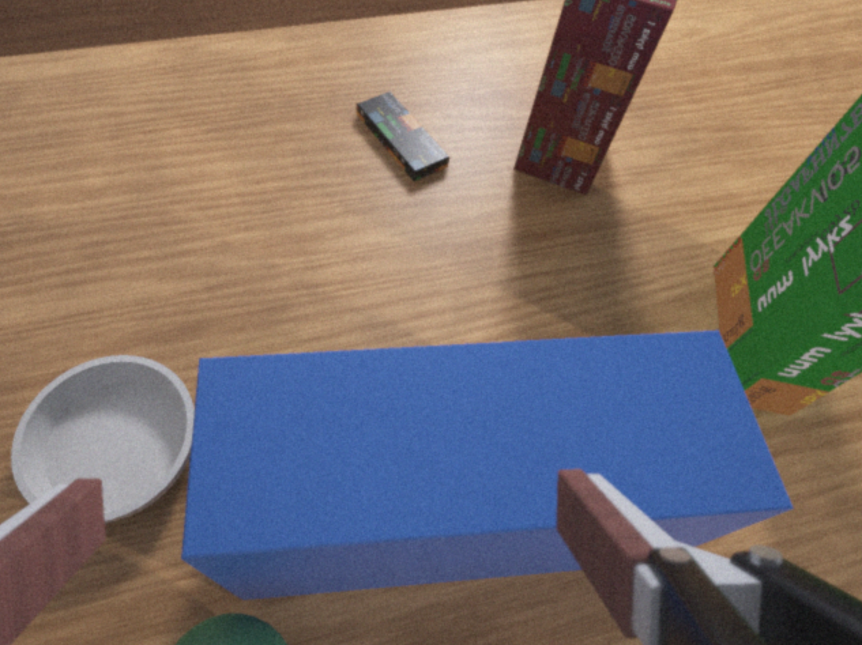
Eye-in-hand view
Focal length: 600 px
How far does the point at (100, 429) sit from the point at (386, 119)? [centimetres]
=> 28.7
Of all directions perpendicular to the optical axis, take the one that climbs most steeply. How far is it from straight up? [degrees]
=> 59
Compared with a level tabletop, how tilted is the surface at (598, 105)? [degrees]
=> 90
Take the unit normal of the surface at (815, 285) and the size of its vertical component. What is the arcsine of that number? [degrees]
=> 0
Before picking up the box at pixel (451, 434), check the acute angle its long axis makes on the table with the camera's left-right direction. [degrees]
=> 7
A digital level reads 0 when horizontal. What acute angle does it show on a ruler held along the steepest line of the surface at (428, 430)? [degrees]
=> 0
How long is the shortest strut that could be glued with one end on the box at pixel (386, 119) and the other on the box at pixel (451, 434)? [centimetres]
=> 19.5
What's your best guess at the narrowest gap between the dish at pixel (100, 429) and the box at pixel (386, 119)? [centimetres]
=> 21.3
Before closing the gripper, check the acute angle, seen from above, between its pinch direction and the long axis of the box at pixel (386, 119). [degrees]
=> 59
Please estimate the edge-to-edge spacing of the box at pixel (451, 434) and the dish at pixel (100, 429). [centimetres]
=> 2.5
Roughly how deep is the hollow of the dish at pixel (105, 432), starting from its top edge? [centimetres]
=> 1.6
